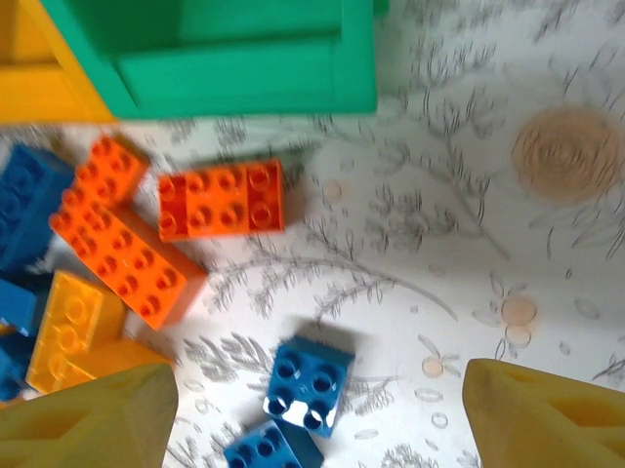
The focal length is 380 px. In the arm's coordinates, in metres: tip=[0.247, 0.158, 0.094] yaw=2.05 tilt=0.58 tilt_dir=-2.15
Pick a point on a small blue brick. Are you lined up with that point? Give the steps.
Small blue brick: pixel (24, 292)
Spot straight below the gripper: (374, 322)
Offset right in the image: about -0.171 m
Offset up in the image: about 0.014 m
Image right, in the arm's axes = (cos(yaw), sin(yaw)) = (cos(2.05), sin(2.05)) = (-0.461, 0.887)
Image up, in the arm's axes = (-sin(yaw), cos(yaw)) = (-0.887, -0.461)
Move = offset right * image right + offset up * image up = -0.171 * (-0.461, 0.887) + 0.014 * (-0.887, -0.461) = (0.066, -0.158) m
New position = tip + move = (0.247, 0.158) + (0.066, -0.158) = (0.313, 0.000) m
Length of the move = sqrt(0.066^2 + (-0.158)^2) = 0.171 m
Lined up (within 0.02 m)? 0.171 >= 0.02, so no
